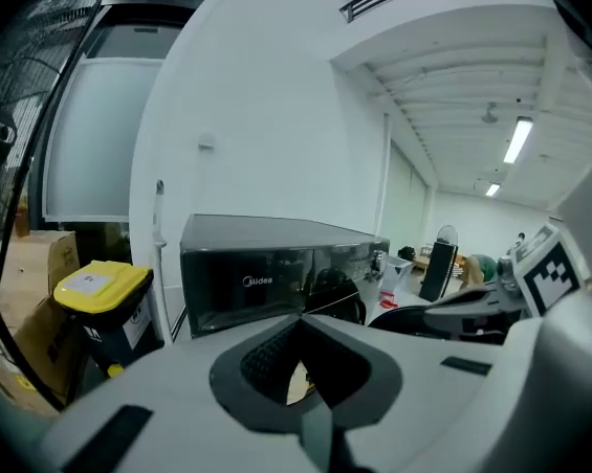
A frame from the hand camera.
**Question:** Estimate how far from the lens pixel (375,135) is.
**Answer:** 1.64 m.

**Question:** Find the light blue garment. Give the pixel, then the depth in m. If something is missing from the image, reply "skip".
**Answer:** skip

**Question:** How far does the camera sit from pixel (382,227)?
**Answer:** 2.49 m.

